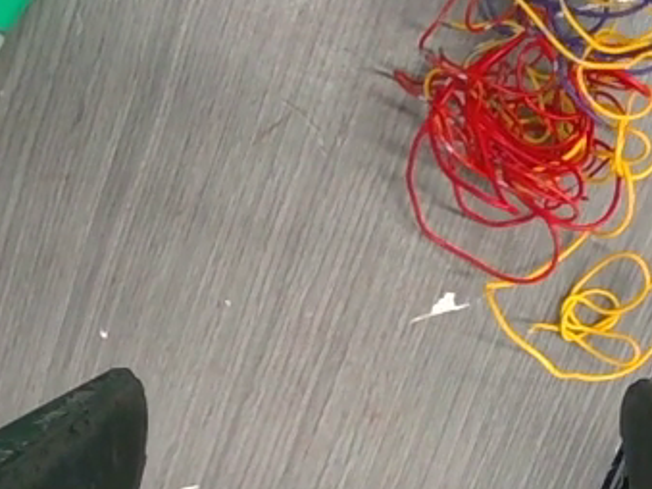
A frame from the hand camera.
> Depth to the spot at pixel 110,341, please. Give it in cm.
Around 30.8 centimeters
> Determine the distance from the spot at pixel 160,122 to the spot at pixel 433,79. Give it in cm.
Around 9.8 centimeters
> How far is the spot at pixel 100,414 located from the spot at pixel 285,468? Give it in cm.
Around 21.0 centimeters
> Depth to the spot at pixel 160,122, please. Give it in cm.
Around 29.5 centimeters
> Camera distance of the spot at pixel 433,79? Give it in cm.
Around 30.4 centimeters
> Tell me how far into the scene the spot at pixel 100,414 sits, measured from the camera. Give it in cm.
Around 12.8 centimeters
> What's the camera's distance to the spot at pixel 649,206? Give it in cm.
Around 32.6 centimeters
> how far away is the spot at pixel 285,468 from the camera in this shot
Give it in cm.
Around 32.7 centimeters
